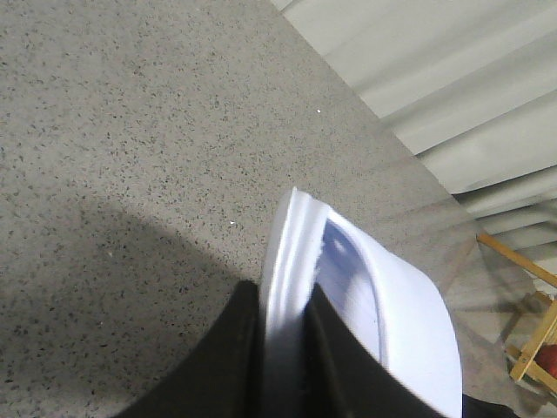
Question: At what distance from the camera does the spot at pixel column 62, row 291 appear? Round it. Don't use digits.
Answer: Twenty-three centimetres

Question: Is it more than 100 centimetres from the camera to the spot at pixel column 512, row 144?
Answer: No

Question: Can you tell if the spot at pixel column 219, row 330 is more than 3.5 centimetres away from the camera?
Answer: Yes

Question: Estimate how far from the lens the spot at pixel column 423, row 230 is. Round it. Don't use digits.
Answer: Seventy centimetres

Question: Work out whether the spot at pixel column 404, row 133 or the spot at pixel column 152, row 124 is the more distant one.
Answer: The spot at pixel column 404, row 133

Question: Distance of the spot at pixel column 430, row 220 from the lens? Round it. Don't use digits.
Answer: Seventy-four centimetres

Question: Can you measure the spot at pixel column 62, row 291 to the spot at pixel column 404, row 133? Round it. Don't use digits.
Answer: Sixty-three centimetres

